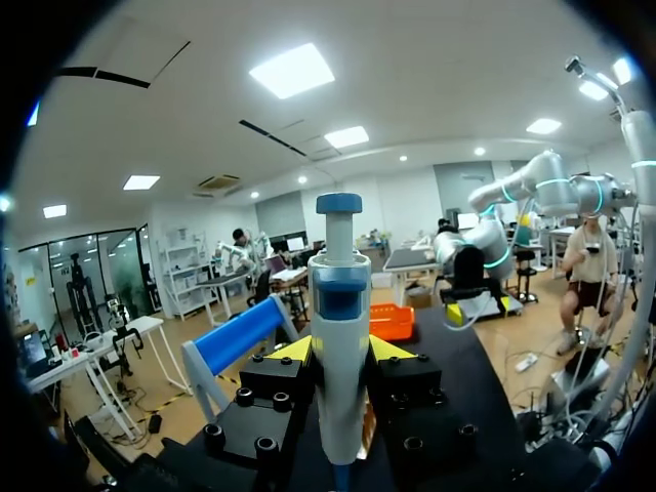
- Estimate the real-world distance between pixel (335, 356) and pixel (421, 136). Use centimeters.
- approx 418 cm
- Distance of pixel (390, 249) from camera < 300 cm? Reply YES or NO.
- NO
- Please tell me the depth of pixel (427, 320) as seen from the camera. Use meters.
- Maybe 0.80 m.
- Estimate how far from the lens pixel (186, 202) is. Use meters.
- Roughly 4.11 m.
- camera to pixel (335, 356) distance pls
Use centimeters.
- It's roughly 8 cm from the lens.
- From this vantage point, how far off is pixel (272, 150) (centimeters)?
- Looks like 305 cm.
